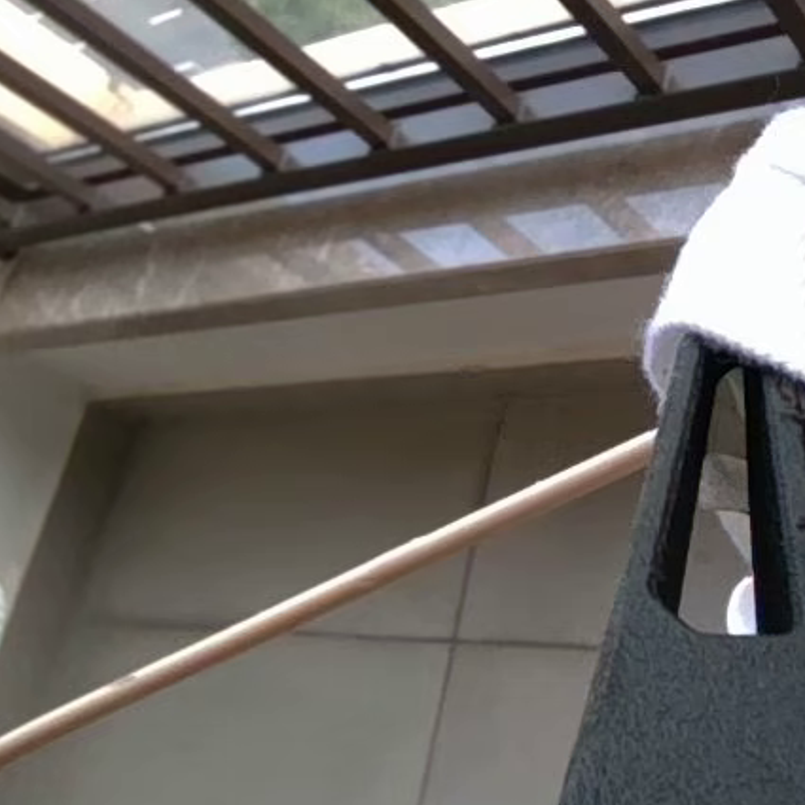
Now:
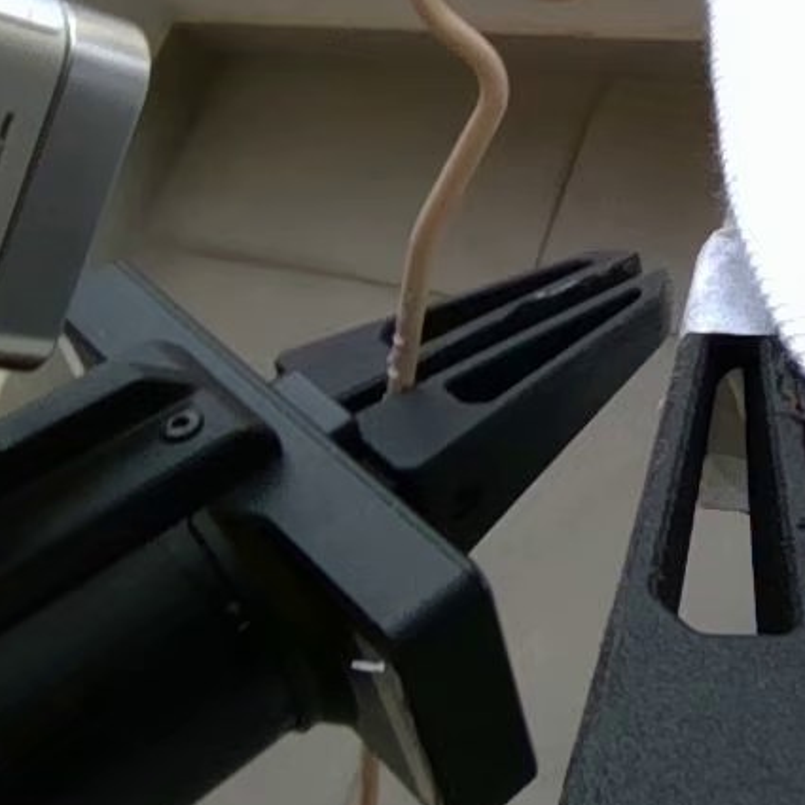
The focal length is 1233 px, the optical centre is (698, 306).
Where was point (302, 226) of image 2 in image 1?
[234, 586]
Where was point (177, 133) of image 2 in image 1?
[105, 508]
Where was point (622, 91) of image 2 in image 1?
[525, 409]
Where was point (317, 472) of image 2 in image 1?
out of view
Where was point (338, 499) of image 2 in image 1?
out of view
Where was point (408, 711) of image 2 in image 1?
out of view
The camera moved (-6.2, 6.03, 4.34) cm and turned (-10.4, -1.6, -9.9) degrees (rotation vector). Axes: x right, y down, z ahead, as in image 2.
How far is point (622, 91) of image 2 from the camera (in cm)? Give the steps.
In image 1: (525, 409)
Lens distortion: small
With the camera's turn undone = (525, 409) rotated by (10.4, 1.6, 9.9) degrees = (564, 157)
Parallax in y = 157 − 91 = 66 px
Pixels from centre = 157 − 306 = -149 px
Depth = (focal length × move down − pixels from centre × move ahead) ÷ parallax = (1233 × 6.03 − (-149) × 4.34) ÷ 66 = (7434.99 − (-646.66)) ÷ 66 = 8081.65 ÷ 66 = 122.4 cm
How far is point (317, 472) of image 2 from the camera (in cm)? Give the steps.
In image 1: out of view, so can't triangulate
Estimated depth ≈ 16.5 cm
